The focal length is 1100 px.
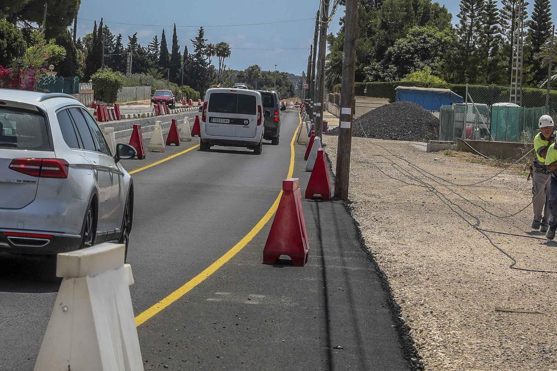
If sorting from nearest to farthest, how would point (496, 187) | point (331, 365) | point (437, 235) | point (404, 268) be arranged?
point (331, 365) → point (404, 268) → point (437, 235) → point (496, 187)

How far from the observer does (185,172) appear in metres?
26.1

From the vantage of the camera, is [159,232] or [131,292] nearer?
[131,292]

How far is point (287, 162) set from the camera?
3237 cm

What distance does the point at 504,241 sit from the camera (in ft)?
52.6

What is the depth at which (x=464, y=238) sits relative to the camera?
16075mm

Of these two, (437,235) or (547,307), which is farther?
(437,235)

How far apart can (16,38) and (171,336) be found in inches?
2658

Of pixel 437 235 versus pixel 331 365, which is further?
pixel 437 235

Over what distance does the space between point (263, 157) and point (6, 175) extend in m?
24.8

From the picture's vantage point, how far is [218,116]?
115 ft

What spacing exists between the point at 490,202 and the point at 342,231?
7839 millimetres

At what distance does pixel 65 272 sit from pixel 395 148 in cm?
4303

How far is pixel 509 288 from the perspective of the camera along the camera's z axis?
1143 centimetres

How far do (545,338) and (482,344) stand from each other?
2.14 ft

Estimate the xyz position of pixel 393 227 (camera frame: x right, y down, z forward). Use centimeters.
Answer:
(177, 65, 1714)

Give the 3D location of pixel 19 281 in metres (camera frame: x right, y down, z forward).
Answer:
(-2.36, 0.88, 9.89)

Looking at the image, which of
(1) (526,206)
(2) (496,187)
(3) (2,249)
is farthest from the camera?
(2) (496,187)

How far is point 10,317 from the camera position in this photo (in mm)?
8262

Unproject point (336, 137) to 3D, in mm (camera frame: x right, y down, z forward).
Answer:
(2896, -2435, 55522)

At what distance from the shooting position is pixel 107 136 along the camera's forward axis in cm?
2800

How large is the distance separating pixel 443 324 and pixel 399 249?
17.1ft

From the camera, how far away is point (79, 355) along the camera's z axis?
5078 millimetres
